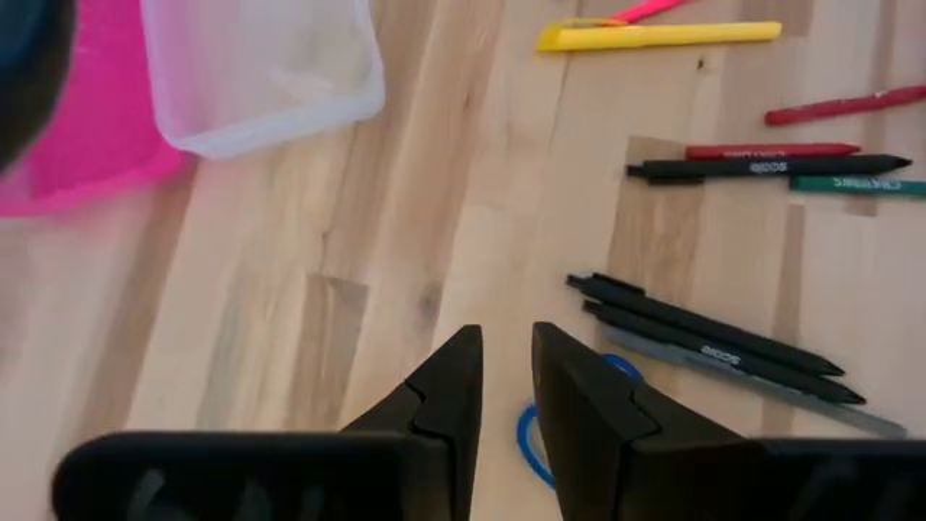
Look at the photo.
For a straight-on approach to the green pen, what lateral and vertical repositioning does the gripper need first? Shift it 180 millimetres right and 10 millimetres up.
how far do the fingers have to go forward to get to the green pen It's 153 millimetres.
